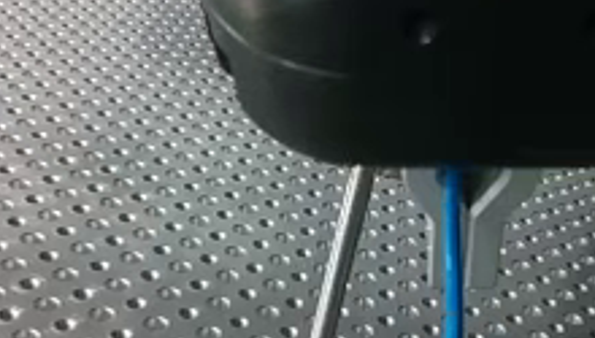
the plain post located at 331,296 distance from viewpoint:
254 mm
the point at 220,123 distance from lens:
493 mm
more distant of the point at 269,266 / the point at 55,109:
the point at 55,109
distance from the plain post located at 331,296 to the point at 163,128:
241 mm
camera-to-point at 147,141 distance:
452 mm
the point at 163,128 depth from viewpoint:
472 mm
